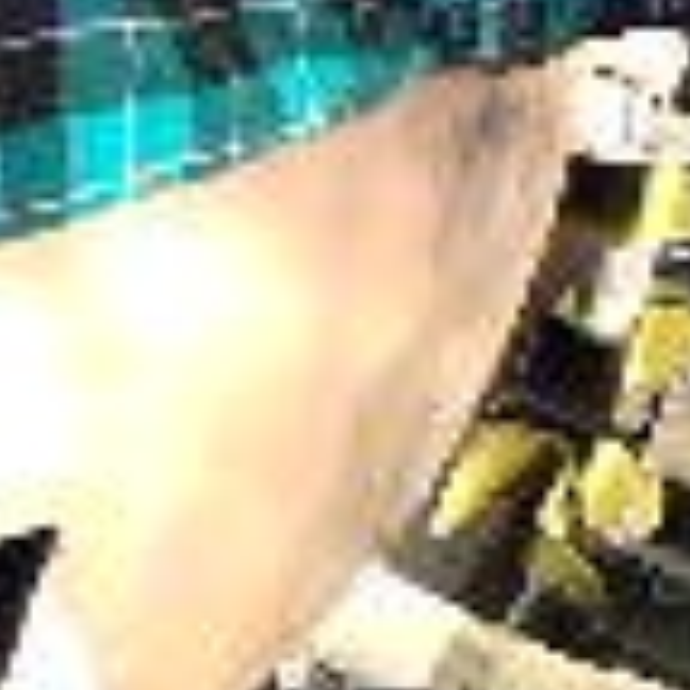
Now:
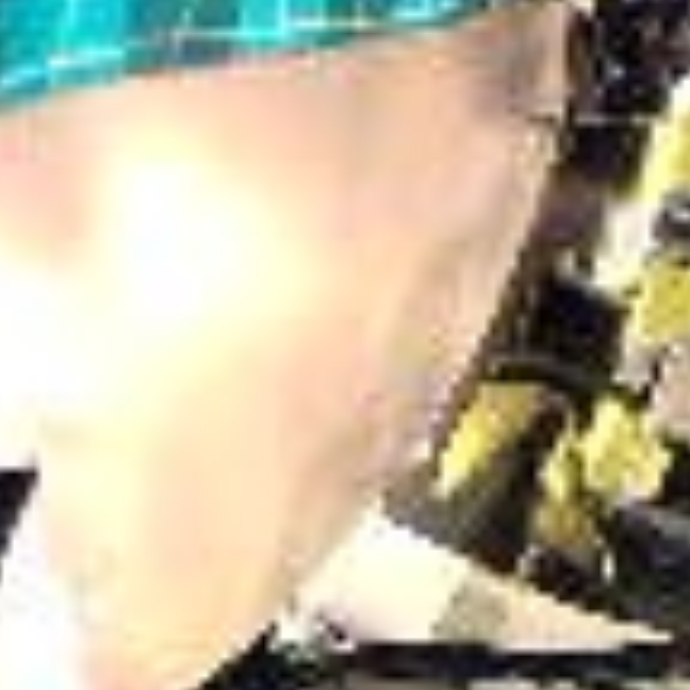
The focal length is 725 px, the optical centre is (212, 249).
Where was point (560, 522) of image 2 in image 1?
[557, 561]
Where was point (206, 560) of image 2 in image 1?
[206, 619]
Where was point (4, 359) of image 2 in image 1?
[23, 436]
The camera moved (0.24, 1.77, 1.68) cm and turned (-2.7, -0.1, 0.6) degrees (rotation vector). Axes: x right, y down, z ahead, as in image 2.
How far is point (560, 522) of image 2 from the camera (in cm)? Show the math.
In image 1: (557, 561)
Lens distortion: too large to triangulate
Depth ~ 242.8 cm
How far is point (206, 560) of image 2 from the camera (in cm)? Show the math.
In image 1: (206, 619)
Lens distortion: too large to triangulate
Depth ~ 33.5 cm
